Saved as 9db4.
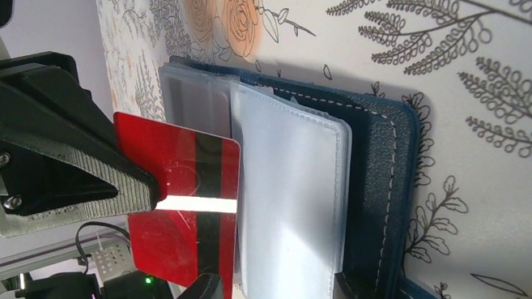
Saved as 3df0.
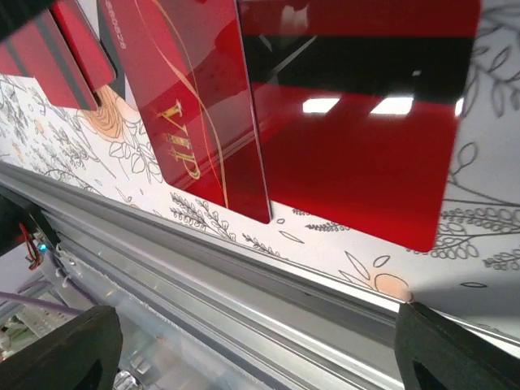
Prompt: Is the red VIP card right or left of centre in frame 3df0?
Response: Right.

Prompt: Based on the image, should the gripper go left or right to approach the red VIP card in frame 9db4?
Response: Left.

